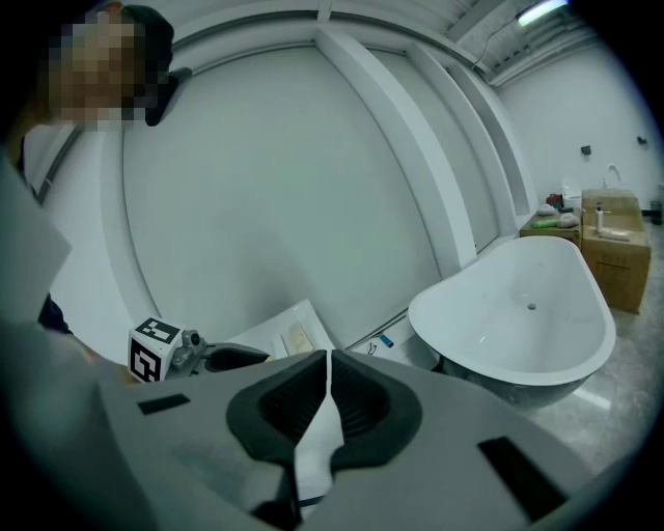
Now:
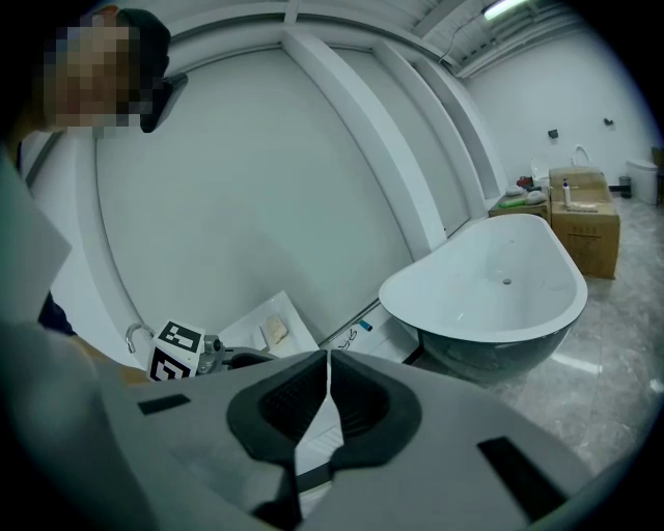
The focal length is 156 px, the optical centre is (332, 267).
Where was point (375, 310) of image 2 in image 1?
[396, 325]
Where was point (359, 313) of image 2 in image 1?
[379, 327]
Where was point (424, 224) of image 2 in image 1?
[456, 240]
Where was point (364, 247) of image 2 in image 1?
[392, 259]
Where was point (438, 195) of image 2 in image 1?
[469, 209]
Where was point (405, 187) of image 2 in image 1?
[439, 199]
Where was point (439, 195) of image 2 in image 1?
[470, 209]
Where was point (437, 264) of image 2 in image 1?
[466, 284]
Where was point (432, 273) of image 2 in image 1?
[460, 293]
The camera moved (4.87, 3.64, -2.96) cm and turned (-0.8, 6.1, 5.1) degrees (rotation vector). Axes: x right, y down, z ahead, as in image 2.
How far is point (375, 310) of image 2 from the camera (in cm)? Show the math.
In image 1: (396, 325)
Lens distortion: small
Without the rotation = (396, 325) rotated by (0.8, -6.1, -5.1) degrees = (382, 315)
Parallax in x = 382 − 375 = 7 px, too small to triangulate
Estimated depth ≈ 85.2 cm
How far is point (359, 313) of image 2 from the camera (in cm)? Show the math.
In image 1: (379, 327)
Lens distortion: small
Without the rotation = (379, 327) rotated by (0.8, -6.1, -5.1) degrees = (366, 319)
Parallax in x = 366 − 359 = 7 px, too small to triangulate
Estimated depth ≈ 85.7 cm
